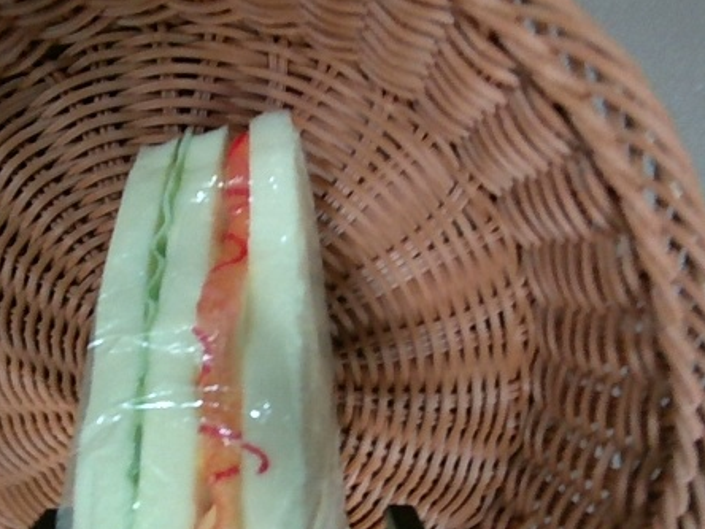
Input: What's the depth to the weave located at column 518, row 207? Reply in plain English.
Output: The z-distance from the camera to the weave located at column 518, row 207 is 17.2 cm.
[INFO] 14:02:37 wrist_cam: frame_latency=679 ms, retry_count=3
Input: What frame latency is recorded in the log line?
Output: The recorded frame latency is 679 ms.
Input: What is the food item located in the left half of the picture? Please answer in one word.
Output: Sandwich
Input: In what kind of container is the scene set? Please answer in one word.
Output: Basket
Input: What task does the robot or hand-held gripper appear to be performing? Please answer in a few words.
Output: Picking or placing a packaged food item
